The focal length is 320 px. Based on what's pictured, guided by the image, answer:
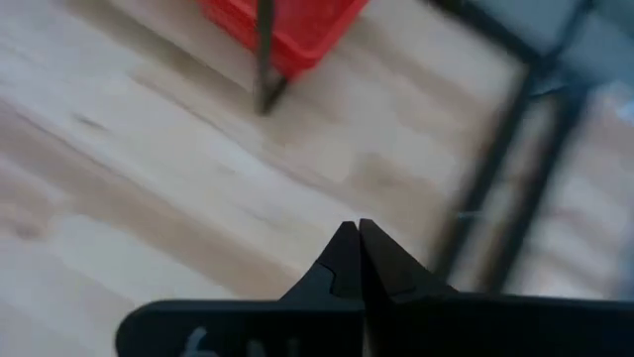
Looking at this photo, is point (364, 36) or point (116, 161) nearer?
point (116, 161)

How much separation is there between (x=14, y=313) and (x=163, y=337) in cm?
31.7

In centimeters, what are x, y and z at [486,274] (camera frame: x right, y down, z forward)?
(15.9, 9.2, 31.2)

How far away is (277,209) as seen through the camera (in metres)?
0.293

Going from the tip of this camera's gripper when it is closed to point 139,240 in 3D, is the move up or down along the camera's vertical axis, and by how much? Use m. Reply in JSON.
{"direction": "down", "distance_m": 0.033}

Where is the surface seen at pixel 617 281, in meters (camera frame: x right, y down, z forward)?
(0.314, 0.109, 0.341)

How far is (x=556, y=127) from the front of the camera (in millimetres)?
350

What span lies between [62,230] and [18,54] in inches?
6.23

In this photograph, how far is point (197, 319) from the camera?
0.035m

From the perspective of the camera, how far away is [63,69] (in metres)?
0.279

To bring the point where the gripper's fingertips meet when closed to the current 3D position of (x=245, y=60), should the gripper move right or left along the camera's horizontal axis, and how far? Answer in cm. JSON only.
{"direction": "left", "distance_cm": 7.5}

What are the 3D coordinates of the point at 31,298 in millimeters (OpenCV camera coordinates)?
(-230, 94, 250)

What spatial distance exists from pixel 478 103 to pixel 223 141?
0.267m

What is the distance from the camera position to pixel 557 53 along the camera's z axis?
0.359m

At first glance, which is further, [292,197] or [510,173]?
[510,173]

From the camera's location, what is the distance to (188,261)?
273 millimetres

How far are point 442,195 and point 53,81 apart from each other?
0.370 metres

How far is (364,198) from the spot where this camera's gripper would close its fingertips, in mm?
201

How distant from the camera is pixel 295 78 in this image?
0.313 meters

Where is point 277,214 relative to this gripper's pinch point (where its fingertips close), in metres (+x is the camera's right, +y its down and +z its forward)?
(-0.052, 0.013, 0.183)

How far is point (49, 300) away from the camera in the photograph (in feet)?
0.825

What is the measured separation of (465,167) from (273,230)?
203 mm

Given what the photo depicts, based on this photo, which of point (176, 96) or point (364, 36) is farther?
point (364, 36)

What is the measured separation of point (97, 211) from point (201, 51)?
159mm

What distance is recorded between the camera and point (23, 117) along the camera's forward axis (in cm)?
26.8
